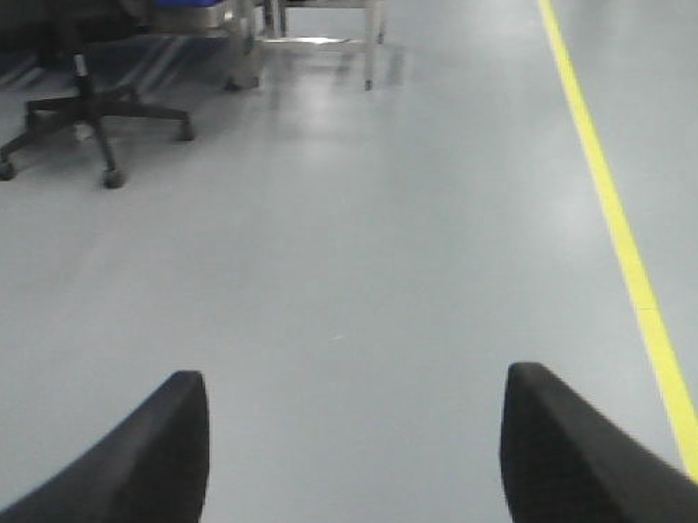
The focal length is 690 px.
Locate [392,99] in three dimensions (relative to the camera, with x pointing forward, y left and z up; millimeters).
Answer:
(2701, -173, 643)

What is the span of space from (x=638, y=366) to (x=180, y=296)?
1073 millimetres

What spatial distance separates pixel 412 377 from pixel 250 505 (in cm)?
42.6

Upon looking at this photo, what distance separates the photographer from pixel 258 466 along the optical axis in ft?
4.217

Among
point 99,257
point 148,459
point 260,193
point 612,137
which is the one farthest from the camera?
point 612,137

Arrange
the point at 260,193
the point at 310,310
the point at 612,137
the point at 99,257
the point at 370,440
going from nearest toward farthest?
1. the point at 370,440
2. the point at 310,310
3. the point at 99,257
4. the point at 260,193
5. the point at 612,137

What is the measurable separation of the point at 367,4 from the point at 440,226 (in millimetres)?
1160

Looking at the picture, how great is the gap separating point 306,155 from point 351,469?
1.291 m

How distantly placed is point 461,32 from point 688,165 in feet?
4.866

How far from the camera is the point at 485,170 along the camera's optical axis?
7.241 feet

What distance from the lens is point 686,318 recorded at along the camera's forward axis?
1586mm

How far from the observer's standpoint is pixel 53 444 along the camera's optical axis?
4.462 feet

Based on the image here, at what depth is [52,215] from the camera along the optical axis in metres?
2.061

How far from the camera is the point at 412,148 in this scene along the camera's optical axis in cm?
235.3

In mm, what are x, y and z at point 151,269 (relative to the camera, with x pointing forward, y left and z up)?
(1817, 520, -22)

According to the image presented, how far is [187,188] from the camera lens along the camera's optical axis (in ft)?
7.101

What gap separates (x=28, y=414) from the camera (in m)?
1.425

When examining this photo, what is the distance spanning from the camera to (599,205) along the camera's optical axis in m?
2.015

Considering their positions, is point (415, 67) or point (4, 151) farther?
point (415, 67)

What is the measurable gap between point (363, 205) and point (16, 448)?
3.636ft

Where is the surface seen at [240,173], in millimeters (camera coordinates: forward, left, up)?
(2230, 353, 287)

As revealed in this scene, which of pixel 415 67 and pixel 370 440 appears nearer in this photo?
pixel 370 440

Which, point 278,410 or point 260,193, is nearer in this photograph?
point 278,410
